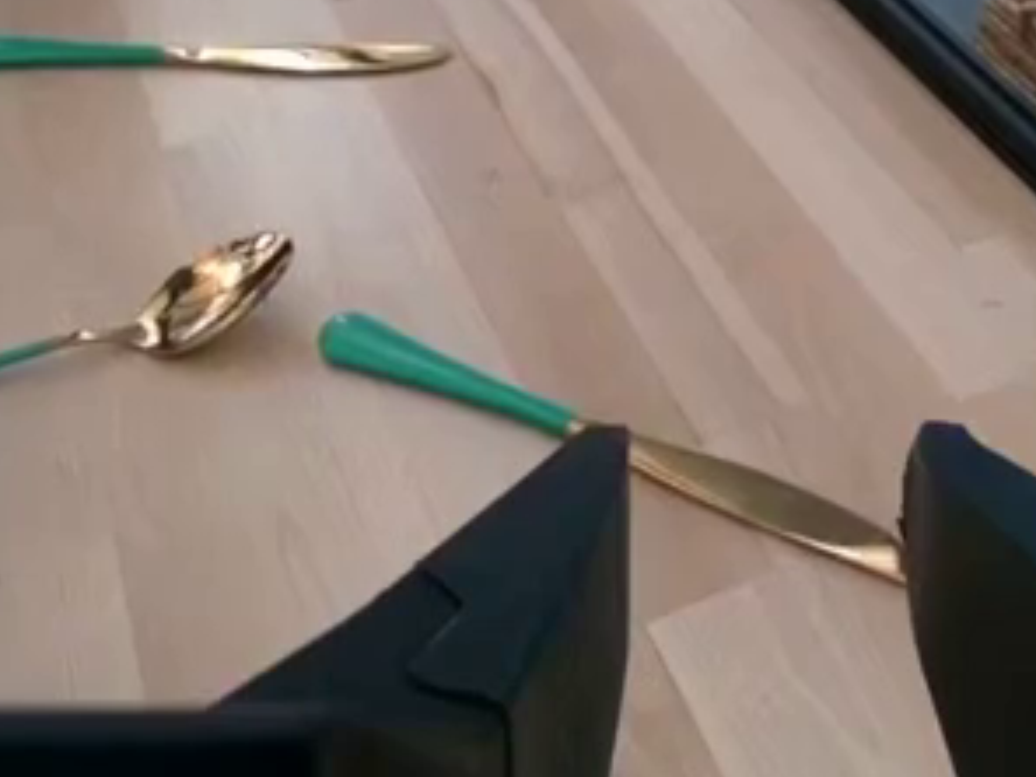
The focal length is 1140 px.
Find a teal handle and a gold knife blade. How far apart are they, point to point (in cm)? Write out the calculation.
Teal handle: at (362, 344), depth ≈ 40.9 cm
Gold knife blade: at (292, 61), depth ≈ 52.6 cm
Difference across the image ≈ 14.1 cm
Depth difference = 52.6 − 40.9 = 11.7 cm
Straight-line distance = √(difference across the image² + depth difference²) = √(14.1² + 11.7²) = 18.3 cm
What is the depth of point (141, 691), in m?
0.325
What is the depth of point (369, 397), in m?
0.400
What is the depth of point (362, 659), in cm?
6.3
